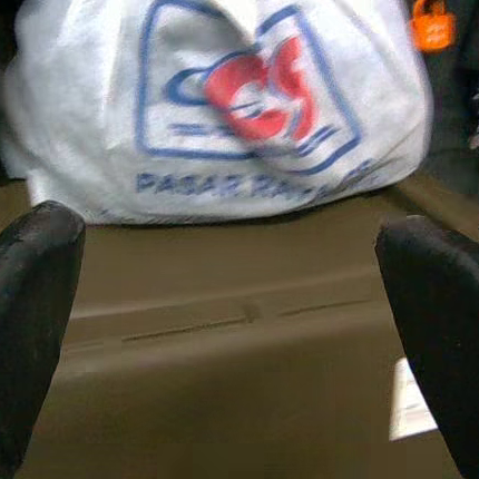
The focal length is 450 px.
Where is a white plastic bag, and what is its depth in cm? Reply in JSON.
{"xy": [201, 82], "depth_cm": 27.9}
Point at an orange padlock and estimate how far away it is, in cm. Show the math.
Position in the image: (433, 28)
Opposite edges: (432, 1), (432, 51)
Apparent size = 51 - 1 = 50 px
Physical size ≈ 7.4 cm
Depth = focal length * physical size / apparent size = 450 * 7.4 / 50 = 66.6 cm
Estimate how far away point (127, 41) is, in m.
0.273
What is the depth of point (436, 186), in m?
0.352
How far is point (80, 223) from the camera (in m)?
0.099
